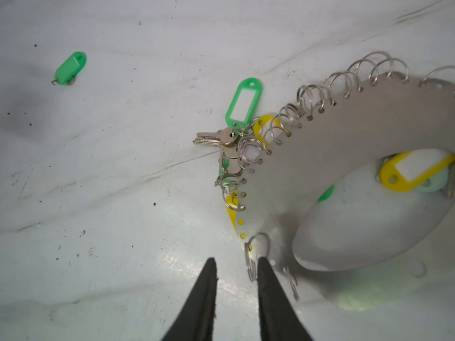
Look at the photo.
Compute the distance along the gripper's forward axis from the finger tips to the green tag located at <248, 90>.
Still 12.0 cm.
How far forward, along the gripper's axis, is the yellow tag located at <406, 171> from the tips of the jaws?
Around 4.7 cm to go.
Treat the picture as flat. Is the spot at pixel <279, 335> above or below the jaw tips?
The spot at pixel <279, 335> appears below the jaw tips in the picture.
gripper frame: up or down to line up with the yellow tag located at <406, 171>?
It's up.
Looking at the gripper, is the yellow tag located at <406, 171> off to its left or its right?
That's right.
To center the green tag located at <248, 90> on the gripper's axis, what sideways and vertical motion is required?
Move 1.5 cm to the right and 6.3 cm up.
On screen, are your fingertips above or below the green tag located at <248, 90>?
In the photo, the fingertips are below the green tag located at <248, 90>.
